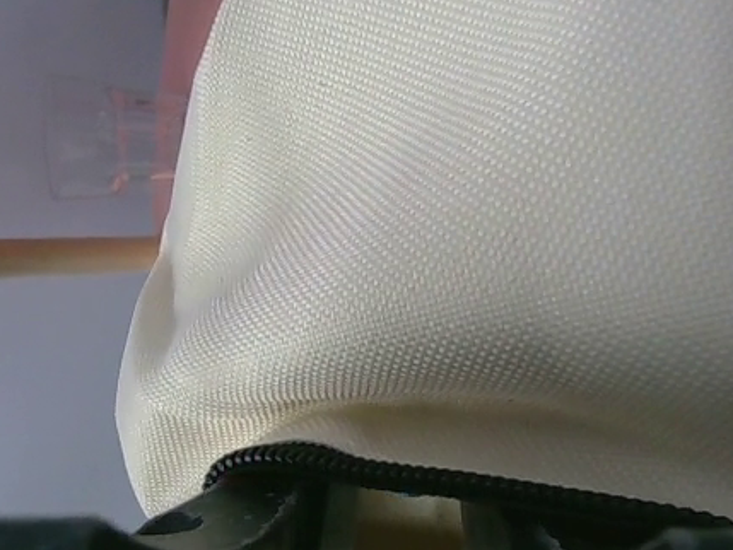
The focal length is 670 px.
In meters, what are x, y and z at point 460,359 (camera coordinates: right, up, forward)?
(0.014, -0.013, 0.099)

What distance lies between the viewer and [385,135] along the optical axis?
111 mm

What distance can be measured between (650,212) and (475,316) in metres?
0.028

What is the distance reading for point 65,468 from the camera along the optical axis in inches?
25.85

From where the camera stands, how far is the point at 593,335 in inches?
3.53

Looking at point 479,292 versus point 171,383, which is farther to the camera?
point 171,383

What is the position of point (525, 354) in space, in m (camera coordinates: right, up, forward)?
(0.023, -0.012, 0.095)

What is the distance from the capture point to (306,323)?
110 millimetres

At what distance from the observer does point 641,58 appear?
3.53 inches

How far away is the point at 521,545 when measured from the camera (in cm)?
6.7

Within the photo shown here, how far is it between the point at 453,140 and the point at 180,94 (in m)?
0.435

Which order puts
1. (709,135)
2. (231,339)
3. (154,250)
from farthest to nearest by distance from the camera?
1. (154,250)
2. (231,339)
3. (709,135)

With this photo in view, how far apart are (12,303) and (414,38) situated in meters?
0.630

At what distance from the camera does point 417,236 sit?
10.4cm

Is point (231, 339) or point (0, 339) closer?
point (231, 339)

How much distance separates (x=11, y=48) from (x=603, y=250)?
695mm

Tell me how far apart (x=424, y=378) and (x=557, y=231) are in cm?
3.0

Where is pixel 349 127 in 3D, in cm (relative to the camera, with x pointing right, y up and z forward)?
(-0.3, 2.5, 11.6)

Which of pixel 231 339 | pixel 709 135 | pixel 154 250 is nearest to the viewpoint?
pixel 709 135

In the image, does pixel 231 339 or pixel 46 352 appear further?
pixel 46 352

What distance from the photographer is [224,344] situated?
0.120 m

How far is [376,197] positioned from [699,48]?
52 mm

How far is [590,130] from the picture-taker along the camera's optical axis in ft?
0.302
